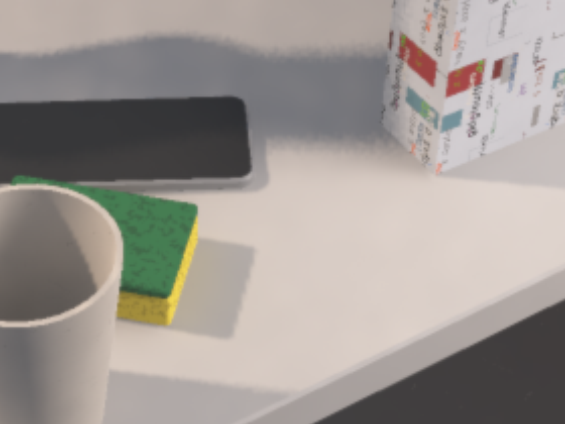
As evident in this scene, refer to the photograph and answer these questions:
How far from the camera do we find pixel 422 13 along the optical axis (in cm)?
80.4

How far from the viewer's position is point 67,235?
68.7 centimetres

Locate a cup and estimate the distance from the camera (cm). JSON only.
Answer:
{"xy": [29, 277], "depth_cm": 70.5}

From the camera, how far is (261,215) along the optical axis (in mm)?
827

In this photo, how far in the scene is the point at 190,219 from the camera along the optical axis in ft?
2.570

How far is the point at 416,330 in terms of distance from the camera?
2.531ft

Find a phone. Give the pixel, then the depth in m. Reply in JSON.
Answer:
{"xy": [120, 144], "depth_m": 0.853}
